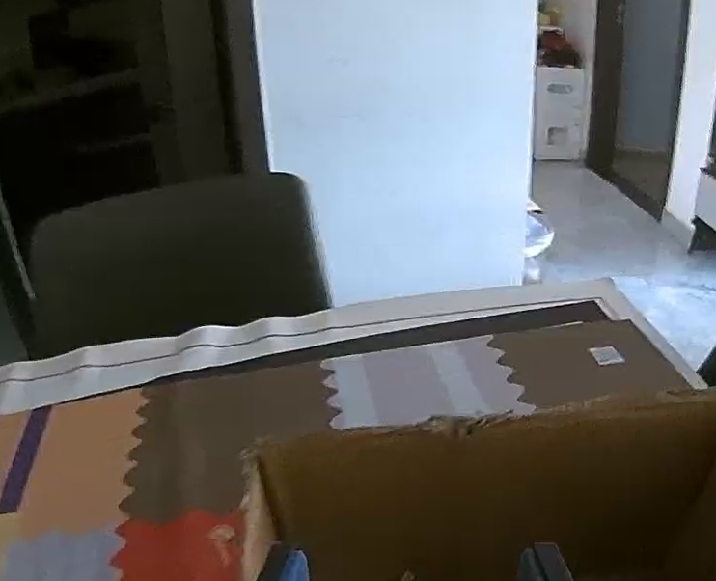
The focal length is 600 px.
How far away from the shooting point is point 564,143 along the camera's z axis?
341.0 cm

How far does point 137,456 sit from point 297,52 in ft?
3.209

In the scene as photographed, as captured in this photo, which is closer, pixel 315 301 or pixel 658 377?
pixel 658 377

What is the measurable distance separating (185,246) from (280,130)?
0.644 m

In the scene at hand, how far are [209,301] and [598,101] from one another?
125.54 inches

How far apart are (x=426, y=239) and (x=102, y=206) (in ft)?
2.911

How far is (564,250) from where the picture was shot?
2.394 metres

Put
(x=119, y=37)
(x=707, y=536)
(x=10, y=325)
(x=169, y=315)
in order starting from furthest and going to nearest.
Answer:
(x=119, y=37), (x=10, y=325), (x=169, y=315), (x=707, y=536)

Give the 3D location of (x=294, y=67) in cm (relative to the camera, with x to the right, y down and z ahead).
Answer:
(-14.0, -48.1, 120.6)

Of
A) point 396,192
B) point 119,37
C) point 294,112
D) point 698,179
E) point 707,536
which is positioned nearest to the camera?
point 707,536

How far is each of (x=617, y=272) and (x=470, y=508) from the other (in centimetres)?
220.1

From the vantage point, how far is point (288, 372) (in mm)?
532

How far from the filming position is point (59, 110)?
2.880 metres

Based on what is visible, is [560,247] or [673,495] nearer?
[673,495]

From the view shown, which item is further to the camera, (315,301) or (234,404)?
(315,301)

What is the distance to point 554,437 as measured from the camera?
0.779 feet

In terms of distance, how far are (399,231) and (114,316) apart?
0.843 m

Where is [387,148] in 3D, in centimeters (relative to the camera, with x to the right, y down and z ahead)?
(6.1, -32.3, 131.7)

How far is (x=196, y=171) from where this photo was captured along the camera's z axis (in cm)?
151.0

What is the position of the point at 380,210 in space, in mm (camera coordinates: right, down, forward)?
(51, -187, 1385)

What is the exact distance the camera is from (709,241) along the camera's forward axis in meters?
2.271

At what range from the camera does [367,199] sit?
1368 mm

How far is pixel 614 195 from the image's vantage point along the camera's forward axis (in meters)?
2.996
